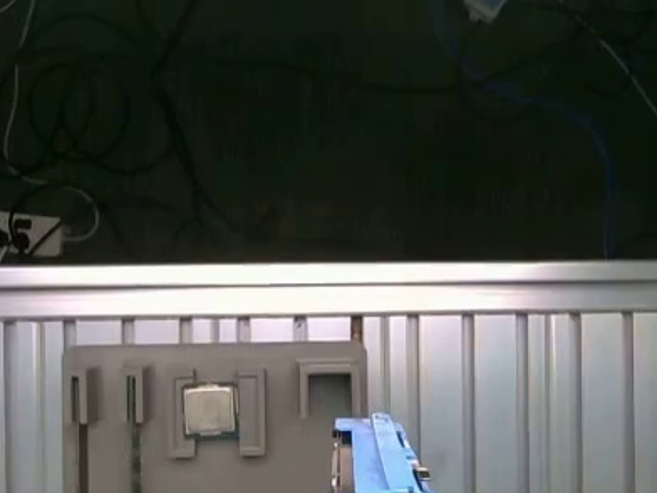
<question>Find the distance between the spot at (x=557, y=448) and the camera.</question>
<answer>46.0 centimetres</answer>
<question>What is the depth value of the small square silvery chip located at (x=208, y=409)?</question>
<answer>43.7 centimetres</answer>
<question>Let me know the depth of the ribbed aluminium table located at (x=654, y=448).</question>
<answer>46.2 centimetres</answer>
<question>What depth does the camera see the spot at (x=41, y=341) at?</question>
<answer>45.5 centimetres</answer>
